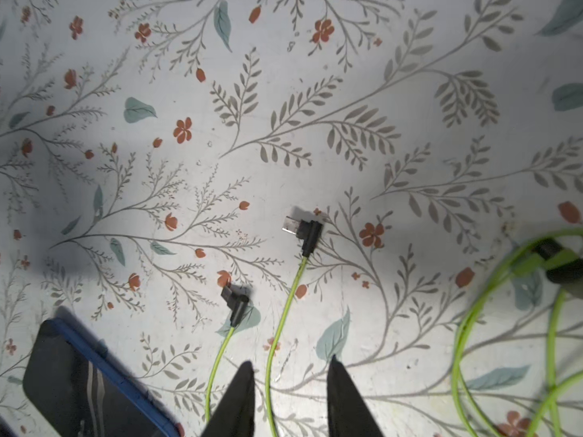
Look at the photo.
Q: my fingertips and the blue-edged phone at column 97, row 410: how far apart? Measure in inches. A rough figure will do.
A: 8in
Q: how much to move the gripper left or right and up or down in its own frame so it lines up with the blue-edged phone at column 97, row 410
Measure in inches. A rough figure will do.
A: left 6in, down 4in
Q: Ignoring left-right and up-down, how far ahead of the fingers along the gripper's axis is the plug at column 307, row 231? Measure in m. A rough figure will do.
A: 0.07m
